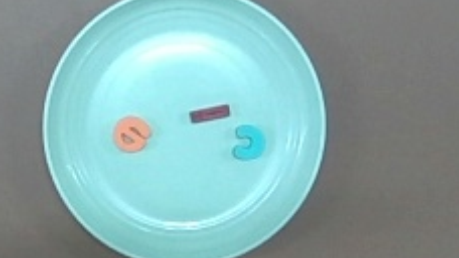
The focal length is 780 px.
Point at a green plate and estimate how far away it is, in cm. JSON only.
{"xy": [184, 109], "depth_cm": 56.3}
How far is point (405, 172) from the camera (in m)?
0.580
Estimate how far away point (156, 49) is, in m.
0.557
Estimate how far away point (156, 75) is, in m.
0.560
